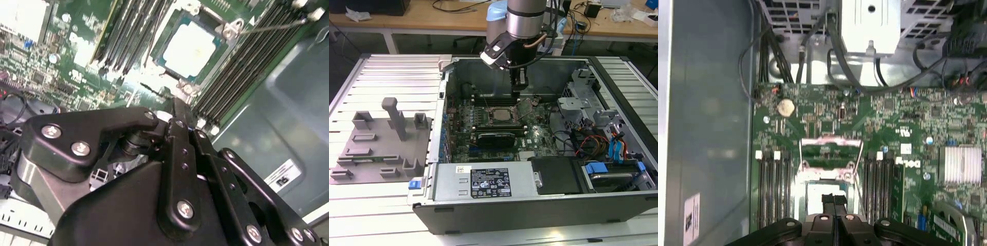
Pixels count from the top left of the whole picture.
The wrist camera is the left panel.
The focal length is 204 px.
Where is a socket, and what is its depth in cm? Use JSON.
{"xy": [230, 29], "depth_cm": 20.0}
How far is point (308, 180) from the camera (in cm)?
13.9
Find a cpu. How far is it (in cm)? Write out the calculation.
Location: (195, 43)
Endpoints: (175, 70), (203, 29)
Apparent span = sqrt((203 - 175)^2 + (70 - 29)^2) = 50 px
Actual span: about 4.9 cm
Depth = focal length * actual span / apparent span = 204 * 4.9 / 50 = 20.0 cm
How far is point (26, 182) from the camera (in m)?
0.072
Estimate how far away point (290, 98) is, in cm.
19.0
